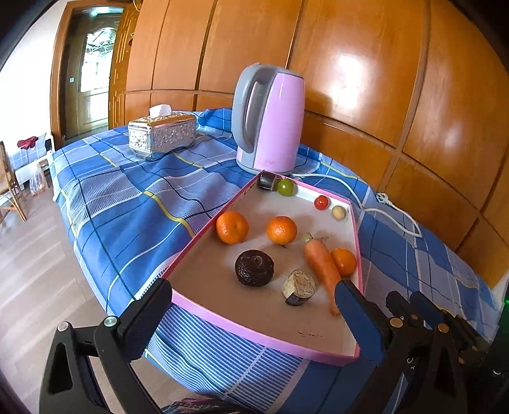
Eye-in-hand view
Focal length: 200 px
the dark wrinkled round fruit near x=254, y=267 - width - 4.1 cm
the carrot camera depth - 21.1 cm
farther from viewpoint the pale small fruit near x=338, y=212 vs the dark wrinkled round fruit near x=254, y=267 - The pale small fruit
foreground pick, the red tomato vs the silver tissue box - The red tomato
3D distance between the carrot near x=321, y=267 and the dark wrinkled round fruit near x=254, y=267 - 8.0 cm
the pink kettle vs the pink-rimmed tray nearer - The pink-rimmed tray
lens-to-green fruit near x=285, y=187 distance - 35.3 cm
